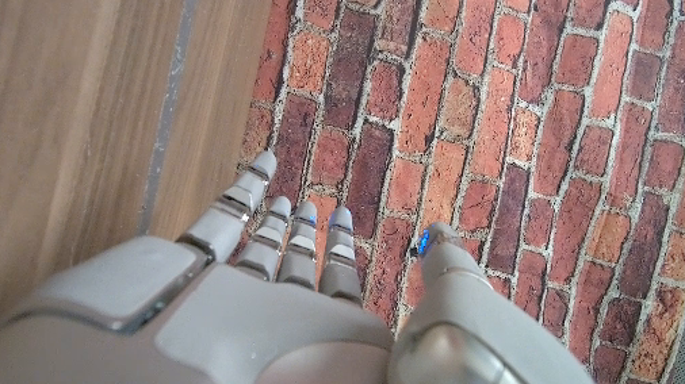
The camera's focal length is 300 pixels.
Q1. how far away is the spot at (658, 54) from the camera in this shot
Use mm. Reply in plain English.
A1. The spot at (658, 54) is at a depth of 603 millimetres.

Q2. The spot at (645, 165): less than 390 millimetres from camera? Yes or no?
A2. no

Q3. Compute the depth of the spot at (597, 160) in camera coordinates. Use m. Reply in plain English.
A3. The spot at (597, 160) lies at roughly 0.585 metres from the camera.

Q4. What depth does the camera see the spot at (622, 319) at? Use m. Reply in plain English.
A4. In camera coordinates, the spot at (622, 319) has a depth of 0.594 metres.

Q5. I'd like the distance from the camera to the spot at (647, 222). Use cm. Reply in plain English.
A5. The camera is separated from the spot at (647, 222) by 58.8 centimetres.

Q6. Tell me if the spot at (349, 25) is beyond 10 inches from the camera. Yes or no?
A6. yes

